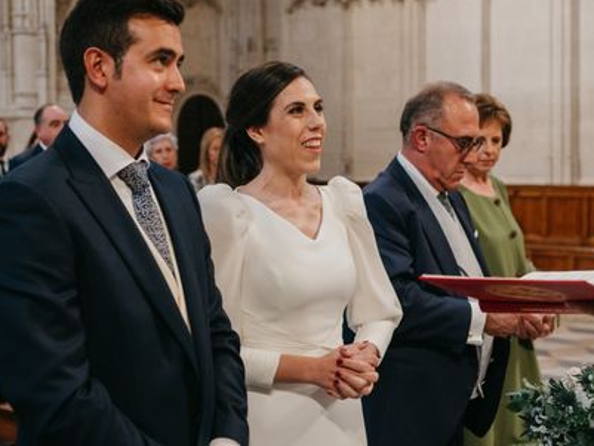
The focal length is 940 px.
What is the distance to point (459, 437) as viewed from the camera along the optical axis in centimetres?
307

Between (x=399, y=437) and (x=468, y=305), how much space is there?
1.48 feet

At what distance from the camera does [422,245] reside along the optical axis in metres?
2.92

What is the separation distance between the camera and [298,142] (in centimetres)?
239

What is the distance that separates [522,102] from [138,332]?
10.00 meters

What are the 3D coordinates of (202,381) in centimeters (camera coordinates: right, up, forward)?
(-18, -30, 179)

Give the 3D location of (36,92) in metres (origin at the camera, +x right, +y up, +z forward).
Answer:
(-2.75, 1.38, 9.91)

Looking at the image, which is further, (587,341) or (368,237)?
(587,341)

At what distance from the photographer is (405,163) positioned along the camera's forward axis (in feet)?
9.87

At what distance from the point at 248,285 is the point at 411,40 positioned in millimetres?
10072

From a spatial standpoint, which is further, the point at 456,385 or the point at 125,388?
the point at 456,385

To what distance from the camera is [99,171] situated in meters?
1.73

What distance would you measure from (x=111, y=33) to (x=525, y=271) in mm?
2566

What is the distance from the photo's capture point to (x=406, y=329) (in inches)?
111

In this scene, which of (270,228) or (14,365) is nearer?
(14,365)

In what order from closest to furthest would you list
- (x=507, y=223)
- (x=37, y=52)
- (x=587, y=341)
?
1. (x=507, y=223)
2. (x=587, y=341)
3. (x=37, y=52)

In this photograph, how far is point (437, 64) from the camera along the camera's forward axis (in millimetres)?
11780

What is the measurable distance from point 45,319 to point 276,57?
467 inches

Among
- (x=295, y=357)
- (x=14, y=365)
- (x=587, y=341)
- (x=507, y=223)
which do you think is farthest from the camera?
(x=587, y=341)

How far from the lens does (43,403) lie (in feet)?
5.13

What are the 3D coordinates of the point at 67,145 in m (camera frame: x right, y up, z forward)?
(-0.43, 0.14, 1.75)

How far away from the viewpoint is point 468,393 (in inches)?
116

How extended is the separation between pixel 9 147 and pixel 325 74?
4641mm
